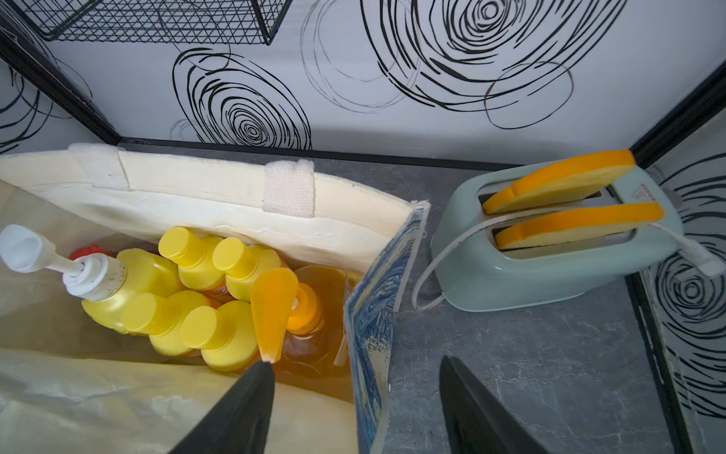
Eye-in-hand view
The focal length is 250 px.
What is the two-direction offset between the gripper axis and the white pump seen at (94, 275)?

Left by 0.218 meters, down by 0.040 meters

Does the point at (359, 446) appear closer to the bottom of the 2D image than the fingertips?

Yes

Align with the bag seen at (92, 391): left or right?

Left

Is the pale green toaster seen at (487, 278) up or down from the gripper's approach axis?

Down

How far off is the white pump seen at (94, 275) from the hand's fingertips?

0.246 meters

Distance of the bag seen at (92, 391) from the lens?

0.181 meters

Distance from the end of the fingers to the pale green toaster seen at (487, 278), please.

0.229 meters

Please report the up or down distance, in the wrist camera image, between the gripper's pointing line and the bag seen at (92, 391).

Down by 0.092 meters

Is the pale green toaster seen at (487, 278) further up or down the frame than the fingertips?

Up

